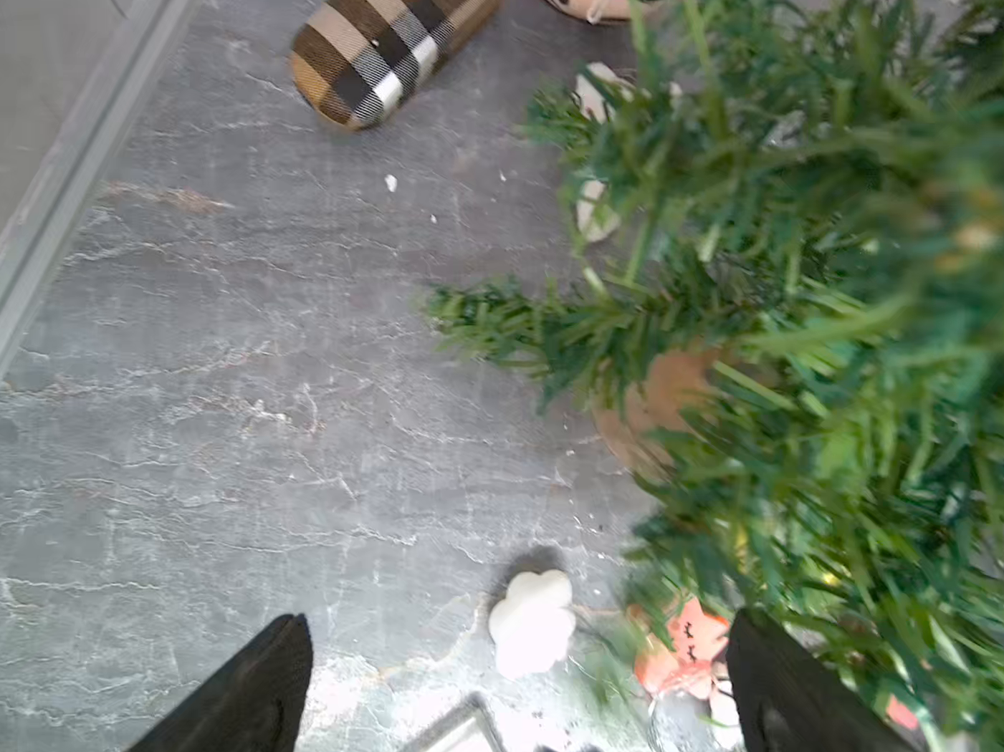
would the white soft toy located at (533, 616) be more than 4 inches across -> no
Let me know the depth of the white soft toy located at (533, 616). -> about 10.4 inches
